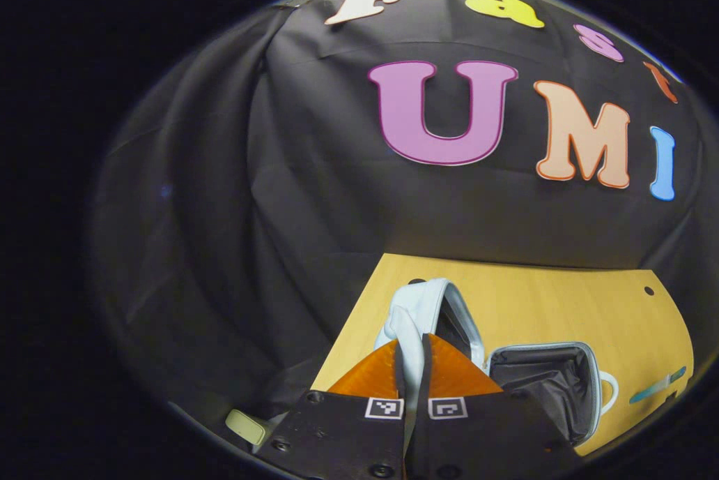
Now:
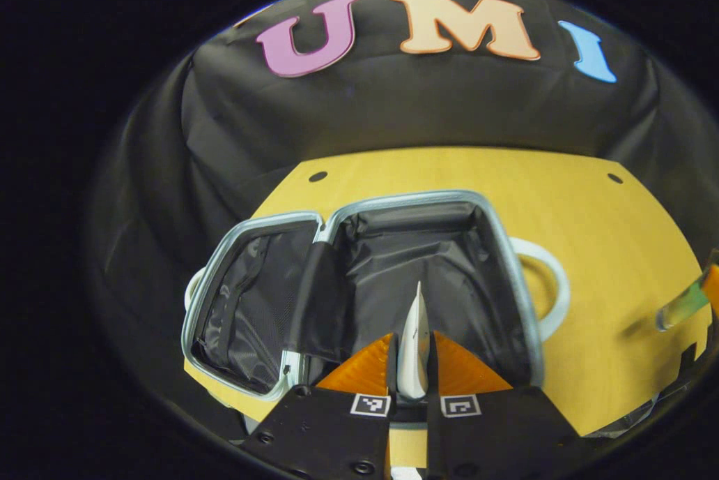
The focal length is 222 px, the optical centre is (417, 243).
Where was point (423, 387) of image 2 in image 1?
on the gripper
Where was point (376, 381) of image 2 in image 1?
on the gripper
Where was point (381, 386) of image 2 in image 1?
on the gripper
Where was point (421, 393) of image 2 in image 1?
on the gripper
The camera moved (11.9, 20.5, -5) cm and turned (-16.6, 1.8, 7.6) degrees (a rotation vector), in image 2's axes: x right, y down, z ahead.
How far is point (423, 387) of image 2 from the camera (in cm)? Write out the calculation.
Same point in image 1: it moves with the camera, so can't triangulate
Estimated depth ≈ 7.8 cm
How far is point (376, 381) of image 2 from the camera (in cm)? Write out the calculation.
Same point in image 1: it moves with the camera, so can't triangulate
Estimated depth ≈ 7.8 cm
